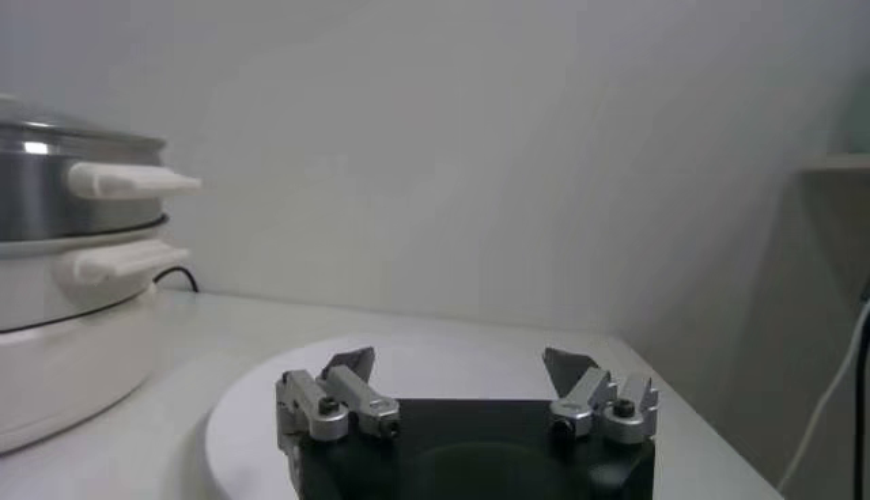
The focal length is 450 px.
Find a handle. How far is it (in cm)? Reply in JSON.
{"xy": [101, 181], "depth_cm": 29.9}
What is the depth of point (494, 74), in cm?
60.1
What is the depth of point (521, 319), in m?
0.661
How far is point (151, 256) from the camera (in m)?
0.353
